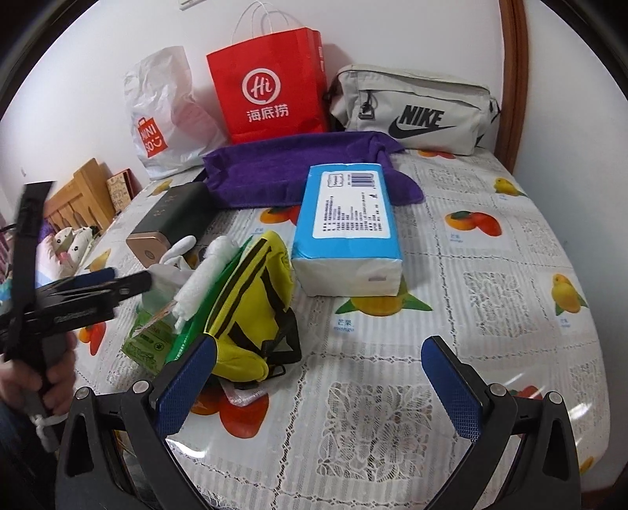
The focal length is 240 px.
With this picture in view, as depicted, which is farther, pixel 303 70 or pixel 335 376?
pixel 303 70

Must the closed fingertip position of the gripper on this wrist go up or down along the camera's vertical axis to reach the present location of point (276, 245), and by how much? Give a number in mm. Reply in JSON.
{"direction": "up", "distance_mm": 53}

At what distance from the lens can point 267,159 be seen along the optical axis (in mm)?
454

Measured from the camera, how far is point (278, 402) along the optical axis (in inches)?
6.46

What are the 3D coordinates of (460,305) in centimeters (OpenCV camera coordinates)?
(13.3, 3.6, 19.9)

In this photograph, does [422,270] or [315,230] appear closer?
[315,230]

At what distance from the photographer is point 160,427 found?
0.050m

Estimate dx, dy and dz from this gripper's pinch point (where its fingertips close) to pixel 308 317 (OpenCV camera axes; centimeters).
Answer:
(-1.1, 0.9, 8.4)

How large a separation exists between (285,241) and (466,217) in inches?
9.56

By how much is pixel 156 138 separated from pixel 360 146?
460mm

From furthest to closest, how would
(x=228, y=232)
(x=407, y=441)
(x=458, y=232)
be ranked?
1. (x=228, y=232)
2. (x=458, y=232)
3. (x=407, y=441)

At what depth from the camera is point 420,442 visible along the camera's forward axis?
0.129 m

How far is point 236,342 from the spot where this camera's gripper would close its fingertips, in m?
0.056

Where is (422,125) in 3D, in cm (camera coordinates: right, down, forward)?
(20.4, -27.9, 38.7)

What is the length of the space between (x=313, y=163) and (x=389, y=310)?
0.314m

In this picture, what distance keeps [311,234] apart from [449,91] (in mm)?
449

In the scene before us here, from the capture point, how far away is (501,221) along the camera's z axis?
26.8 centimetres

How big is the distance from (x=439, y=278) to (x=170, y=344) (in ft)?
0.861

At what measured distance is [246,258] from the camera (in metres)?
0.160

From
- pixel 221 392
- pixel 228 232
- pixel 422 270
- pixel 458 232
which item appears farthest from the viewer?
pixel 228 232

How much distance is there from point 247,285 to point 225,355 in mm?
48

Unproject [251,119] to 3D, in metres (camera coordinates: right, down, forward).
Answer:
(-0.151, -0.329, 0.454)

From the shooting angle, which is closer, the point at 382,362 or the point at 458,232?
the point at 382,362

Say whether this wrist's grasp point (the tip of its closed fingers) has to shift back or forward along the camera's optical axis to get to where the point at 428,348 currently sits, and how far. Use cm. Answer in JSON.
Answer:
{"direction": "back", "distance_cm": 3.1}

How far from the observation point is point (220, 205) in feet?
1.104

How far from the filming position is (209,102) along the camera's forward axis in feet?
1.655

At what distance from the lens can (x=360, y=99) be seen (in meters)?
0.401
